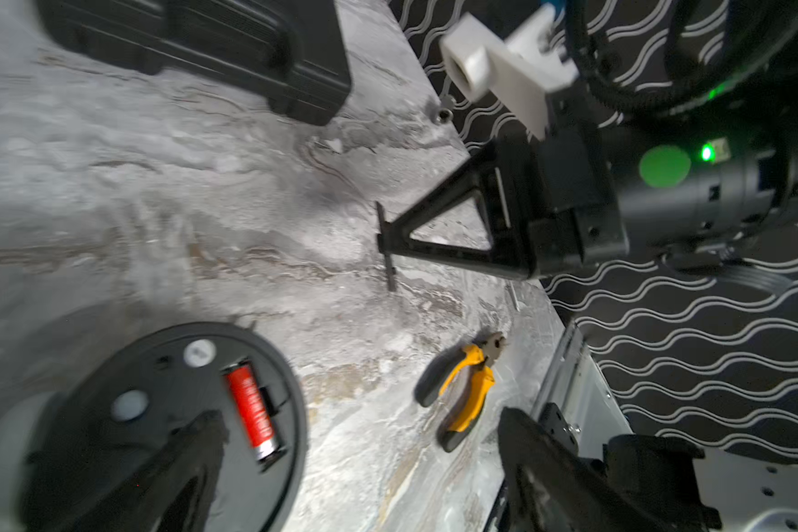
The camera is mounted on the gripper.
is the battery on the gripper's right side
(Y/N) N
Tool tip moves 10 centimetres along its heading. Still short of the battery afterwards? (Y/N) N
